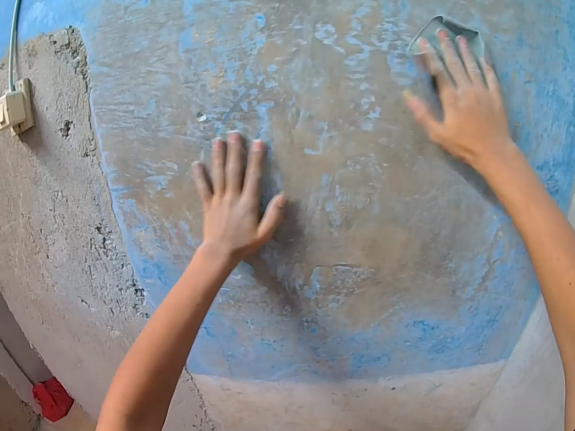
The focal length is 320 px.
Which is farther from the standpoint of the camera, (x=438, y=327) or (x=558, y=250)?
(x=438, y=327)

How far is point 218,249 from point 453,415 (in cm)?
79.7

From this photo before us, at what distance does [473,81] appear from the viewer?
0.32m

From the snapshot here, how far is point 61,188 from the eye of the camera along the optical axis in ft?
1.58

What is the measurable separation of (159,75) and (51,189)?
32.8 centimetres

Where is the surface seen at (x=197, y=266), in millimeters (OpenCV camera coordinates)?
(-115, 64, 387)

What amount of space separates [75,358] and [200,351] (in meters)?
0.52

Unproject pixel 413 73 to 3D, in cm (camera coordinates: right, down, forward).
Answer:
(15.6, -18.4, 35.1)

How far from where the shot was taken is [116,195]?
0.48 m

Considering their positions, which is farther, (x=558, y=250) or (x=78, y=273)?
(x=78, y=273)

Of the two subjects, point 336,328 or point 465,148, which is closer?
point 465,148

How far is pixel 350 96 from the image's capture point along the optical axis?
14.83 inches

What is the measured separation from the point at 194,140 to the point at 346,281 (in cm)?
32.0

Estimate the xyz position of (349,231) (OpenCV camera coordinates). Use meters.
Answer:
(0.091, 0.023, 0.458)

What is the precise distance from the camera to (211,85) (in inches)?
15.28

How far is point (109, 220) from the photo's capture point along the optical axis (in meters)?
0.50

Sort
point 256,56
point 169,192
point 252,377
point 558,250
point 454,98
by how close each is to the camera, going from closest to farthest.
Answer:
point 558,250
point 454,98
point 256,56
point 169,192
point 252,377

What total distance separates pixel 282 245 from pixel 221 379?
1.356 ft

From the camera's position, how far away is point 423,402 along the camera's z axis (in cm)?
65.1

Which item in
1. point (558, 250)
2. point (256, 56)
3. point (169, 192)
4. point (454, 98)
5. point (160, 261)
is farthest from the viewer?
point (160, 261)

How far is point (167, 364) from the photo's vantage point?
28.9cm

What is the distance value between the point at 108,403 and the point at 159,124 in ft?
1.19

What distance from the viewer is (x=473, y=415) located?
662 millimetres
